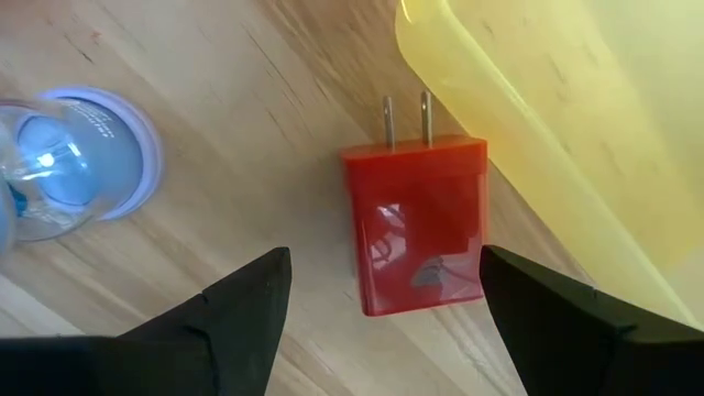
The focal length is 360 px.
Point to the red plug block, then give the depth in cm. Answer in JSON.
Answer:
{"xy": [418, 224], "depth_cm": 11.0}

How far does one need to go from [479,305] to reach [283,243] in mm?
92

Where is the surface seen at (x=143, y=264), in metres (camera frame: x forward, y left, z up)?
(0.130, 0.079, -0.024)

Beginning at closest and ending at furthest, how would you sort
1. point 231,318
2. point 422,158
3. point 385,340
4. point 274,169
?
point 231,318 < point 422,158 < point 274,169 < point 385,340

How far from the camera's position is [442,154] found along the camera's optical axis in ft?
0.344

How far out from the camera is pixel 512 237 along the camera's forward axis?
15.3cm

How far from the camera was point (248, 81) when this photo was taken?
119 mm

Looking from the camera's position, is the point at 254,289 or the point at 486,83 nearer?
the point at 254,289

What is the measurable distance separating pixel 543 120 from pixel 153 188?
0.148 m

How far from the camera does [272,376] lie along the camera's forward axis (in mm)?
152

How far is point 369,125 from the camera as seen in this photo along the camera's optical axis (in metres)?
0.130

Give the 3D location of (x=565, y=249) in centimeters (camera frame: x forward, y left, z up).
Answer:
(15.8, -9.3, -2.3)

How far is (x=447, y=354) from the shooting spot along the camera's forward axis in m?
0.164

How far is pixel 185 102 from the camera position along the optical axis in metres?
0.118

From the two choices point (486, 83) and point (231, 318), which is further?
point (486, 83)

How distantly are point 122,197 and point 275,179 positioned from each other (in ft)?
0.166

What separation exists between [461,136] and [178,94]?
0.098m

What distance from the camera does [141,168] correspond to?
0.392 feet
